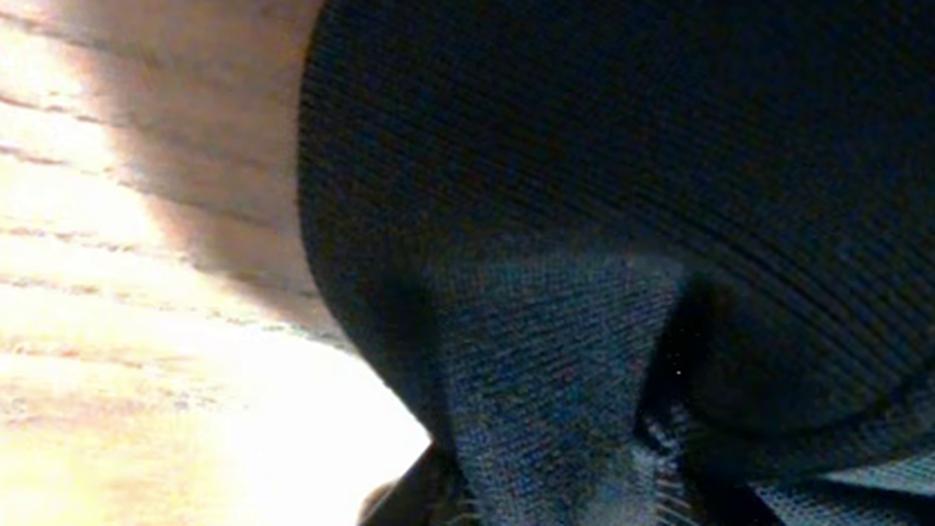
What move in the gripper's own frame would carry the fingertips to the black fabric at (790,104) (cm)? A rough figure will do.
right 2, up 5 and back 1
